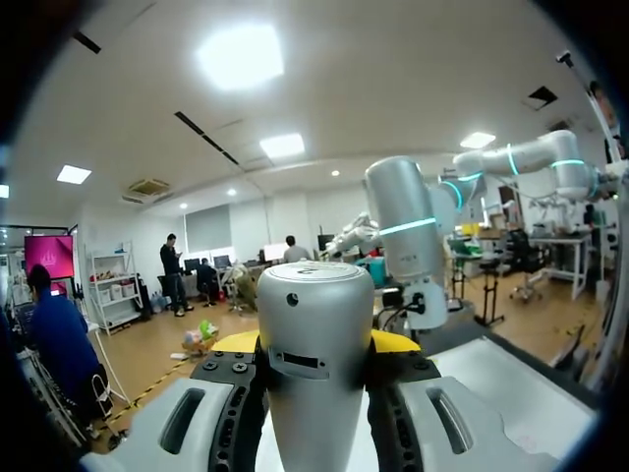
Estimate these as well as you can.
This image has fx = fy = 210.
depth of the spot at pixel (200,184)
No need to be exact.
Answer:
3.6 m
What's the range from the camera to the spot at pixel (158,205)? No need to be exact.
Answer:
3.7 m
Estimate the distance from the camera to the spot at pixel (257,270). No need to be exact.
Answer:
4.5 m
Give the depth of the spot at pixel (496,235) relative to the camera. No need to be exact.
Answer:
2.9 m
